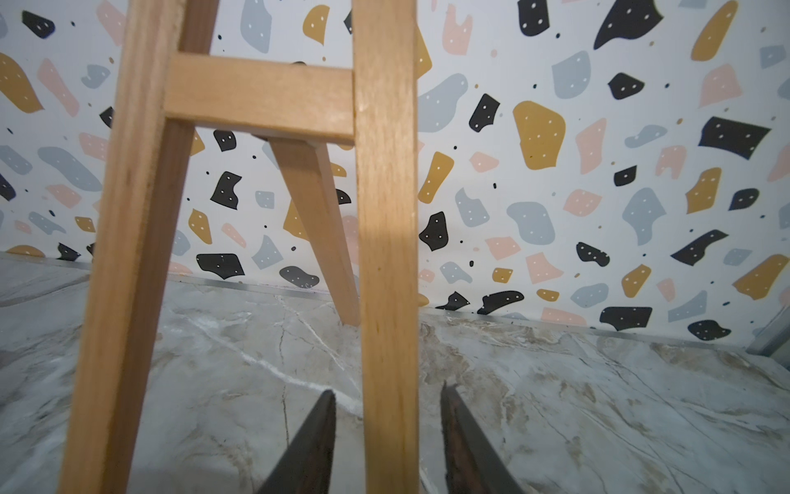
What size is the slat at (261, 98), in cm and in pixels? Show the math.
Actual size ≈ 6.0 cm
Opposite edges: (166, 89), (352, 107)
Size in the image = sqrt((352 - 166)^2 + (107 - 89)^2) = 187 px
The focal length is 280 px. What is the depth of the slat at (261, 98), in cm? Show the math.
Depth = focal length * actual size / size in the image = 280 * 6.0 / 187 = 9.0 cm
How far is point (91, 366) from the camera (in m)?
0.101
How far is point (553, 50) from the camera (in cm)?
22.2
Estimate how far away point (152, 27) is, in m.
0.086
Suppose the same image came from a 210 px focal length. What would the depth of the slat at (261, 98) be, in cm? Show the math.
Depth = focal length * actual size / size in the image = 210 * 6.0 / 187 = 6.7 cm
